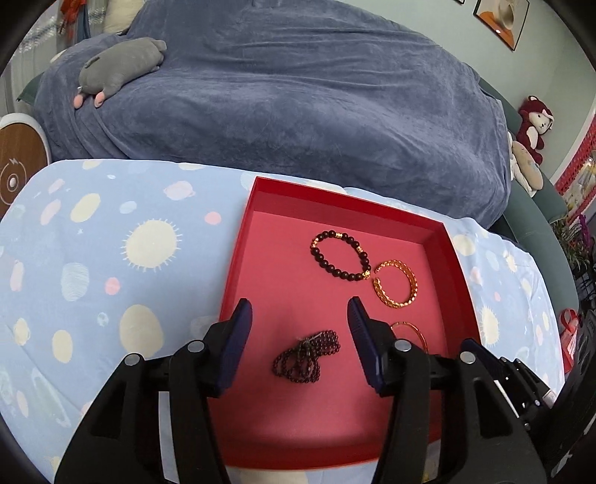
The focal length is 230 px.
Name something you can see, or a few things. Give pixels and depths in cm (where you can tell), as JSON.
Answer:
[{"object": "blue-grey blanket", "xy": [298, 93], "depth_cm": 65.6}, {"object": "grey plush toy", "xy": [119, 67]}, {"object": "gold chain cuff", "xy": [397, 283]}, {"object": "red tray", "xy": [261, 194], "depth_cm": 23.3}, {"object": "dark bead bracelet", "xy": [339, 255]}, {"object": "thin gold bangle", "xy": [410, 331]}]

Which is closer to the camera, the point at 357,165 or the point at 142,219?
the point at 142,219

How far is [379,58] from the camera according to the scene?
0.76 meters

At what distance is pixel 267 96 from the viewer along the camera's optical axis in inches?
23.93

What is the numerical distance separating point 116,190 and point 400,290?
1.247ft

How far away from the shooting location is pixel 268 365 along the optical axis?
0.16 meters

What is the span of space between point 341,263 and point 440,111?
1107mm

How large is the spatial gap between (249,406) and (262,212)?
0.20 m

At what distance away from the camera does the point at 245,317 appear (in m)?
0.11

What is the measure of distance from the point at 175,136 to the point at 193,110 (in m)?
0.10

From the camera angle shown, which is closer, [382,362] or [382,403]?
[382,362]

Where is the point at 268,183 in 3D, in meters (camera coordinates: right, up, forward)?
(-0.031, 0.058, 0.223)

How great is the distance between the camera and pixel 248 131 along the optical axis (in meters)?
0.61

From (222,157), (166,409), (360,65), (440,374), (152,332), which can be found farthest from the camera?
(360,65)

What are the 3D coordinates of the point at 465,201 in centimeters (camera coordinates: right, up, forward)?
(73.1, 17.9, 79.9)

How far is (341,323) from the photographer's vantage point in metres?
0.20

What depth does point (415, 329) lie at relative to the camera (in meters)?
0.21

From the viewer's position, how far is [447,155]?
0.71 metres
